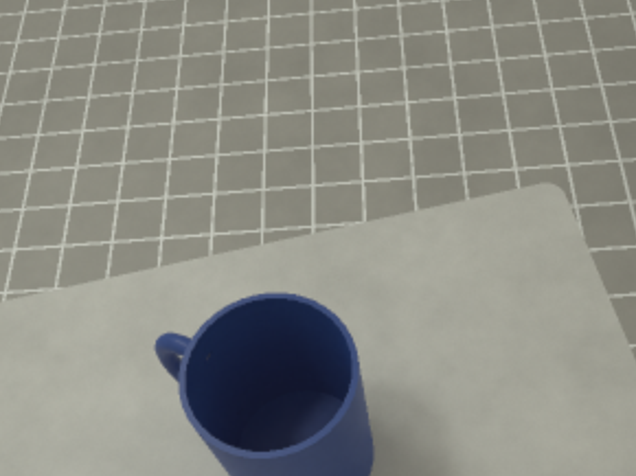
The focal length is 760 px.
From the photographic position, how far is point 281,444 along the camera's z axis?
1.393ft

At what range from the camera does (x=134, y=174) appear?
56.3 cm

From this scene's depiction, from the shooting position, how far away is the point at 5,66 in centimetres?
64.6

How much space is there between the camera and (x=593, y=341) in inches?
17.41

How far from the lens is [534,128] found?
542mm

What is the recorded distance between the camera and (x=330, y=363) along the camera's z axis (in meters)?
0.396

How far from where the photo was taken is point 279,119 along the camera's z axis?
22.69 inches

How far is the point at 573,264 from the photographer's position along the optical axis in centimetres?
47.4

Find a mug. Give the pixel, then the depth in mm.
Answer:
(277, 400), 441 mm
